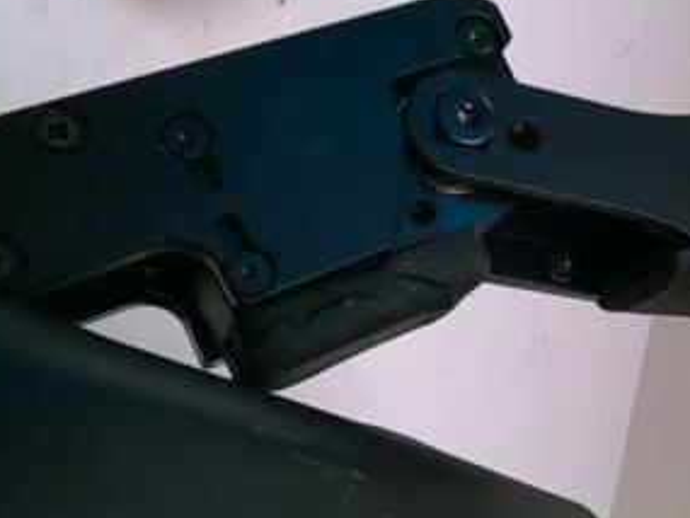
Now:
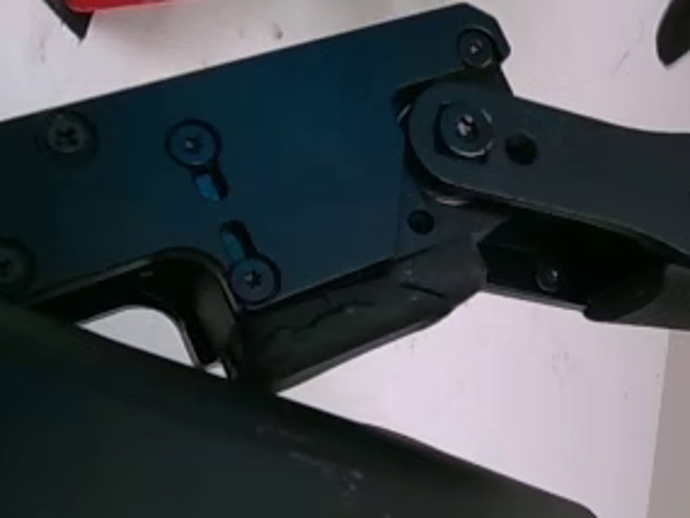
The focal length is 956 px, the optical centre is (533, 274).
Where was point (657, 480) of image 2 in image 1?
[627, 470]
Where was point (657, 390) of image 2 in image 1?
[635, 382]
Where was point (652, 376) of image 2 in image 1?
[631, 367]
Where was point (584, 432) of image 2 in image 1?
[558, 417]
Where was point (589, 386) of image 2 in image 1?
[567, 372]
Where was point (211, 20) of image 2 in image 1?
out of view
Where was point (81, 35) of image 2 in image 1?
out of view
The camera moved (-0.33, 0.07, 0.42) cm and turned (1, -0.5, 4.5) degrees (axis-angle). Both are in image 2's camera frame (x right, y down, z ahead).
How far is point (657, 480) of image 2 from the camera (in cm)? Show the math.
In image 1: (627, 470)
Lens distortion: small
Corrected for the turn = (627, 470) rotated by (-1, 0.5, -4.5) degrees = (652, 479)
Shift in x = 652 - 657 = -5 px, too small to triangulate
Depth by eye ~ 68.6 cm
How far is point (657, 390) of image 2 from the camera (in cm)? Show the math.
In image 1: (635, 382)
Lens distortion: small
Corrected for the turn = (635, 382) rotated by (-1, 0.5, -4.5) degrees = (653, 390)
Shift in x = 653 - 657 = -4 px, too small to triangulate
Depth by eye ~ 70.5 cm
